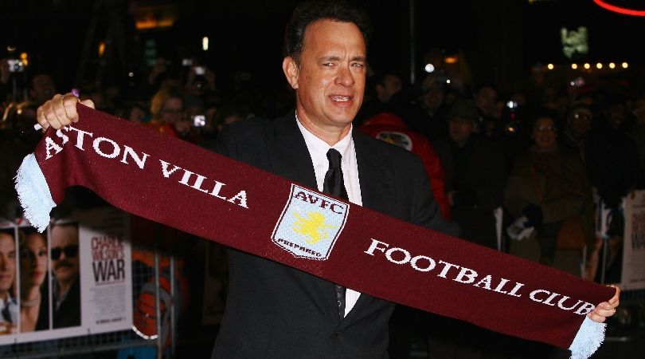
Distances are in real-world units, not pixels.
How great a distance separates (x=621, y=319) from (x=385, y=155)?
22.0 feet

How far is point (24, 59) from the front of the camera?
11.0 metres

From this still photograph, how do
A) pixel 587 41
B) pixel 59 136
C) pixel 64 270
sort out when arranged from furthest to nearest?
1. pixel 587 41
2. pixel 64 270
3. pixel 59 136

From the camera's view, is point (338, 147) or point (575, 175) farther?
point (575, 175)

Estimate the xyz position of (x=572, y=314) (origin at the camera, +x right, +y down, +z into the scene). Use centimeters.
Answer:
(104, 56, 401)

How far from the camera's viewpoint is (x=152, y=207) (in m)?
3.56

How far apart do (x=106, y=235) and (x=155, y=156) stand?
161 inches

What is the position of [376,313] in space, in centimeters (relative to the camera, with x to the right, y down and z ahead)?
(21, 52, 371)

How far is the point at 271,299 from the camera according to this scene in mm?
3484

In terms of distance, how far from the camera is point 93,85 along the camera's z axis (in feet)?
37.3

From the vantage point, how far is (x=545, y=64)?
3095 centimetres

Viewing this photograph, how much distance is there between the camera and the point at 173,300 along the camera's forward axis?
25.9ft

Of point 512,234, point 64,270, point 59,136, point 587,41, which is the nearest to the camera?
point 59,136

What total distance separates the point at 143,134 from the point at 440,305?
136 cm

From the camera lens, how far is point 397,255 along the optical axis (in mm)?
3699

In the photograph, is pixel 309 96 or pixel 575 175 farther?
pixel 575 175

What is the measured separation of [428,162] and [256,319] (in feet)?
12.4

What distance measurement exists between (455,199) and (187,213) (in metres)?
4.91

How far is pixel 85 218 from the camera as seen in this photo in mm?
7344

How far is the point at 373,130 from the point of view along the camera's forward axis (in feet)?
23.9

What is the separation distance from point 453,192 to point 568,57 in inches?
936

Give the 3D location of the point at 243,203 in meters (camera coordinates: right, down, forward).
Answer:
(-0.29, 0.09, 3.56)

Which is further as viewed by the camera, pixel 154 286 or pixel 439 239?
pixel 154 286
